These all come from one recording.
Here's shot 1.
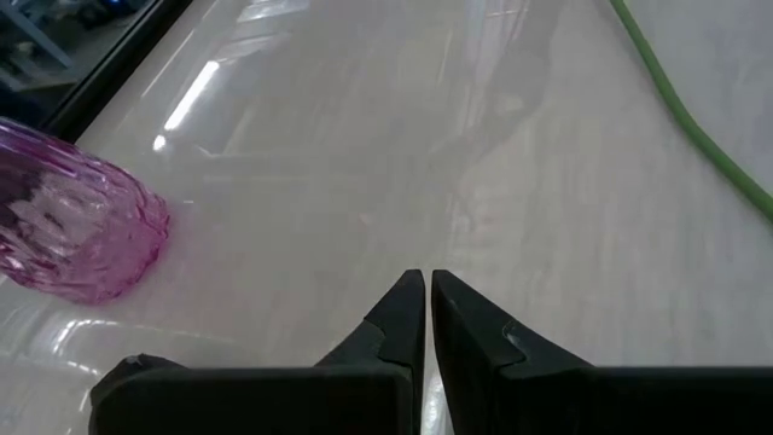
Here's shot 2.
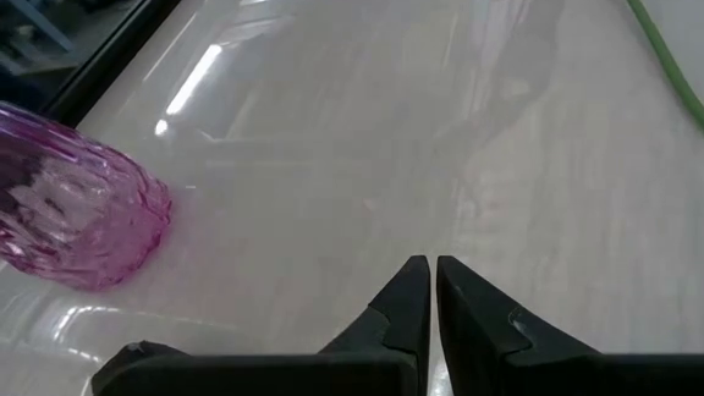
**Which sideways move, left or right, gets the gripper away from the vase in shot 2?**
Right.

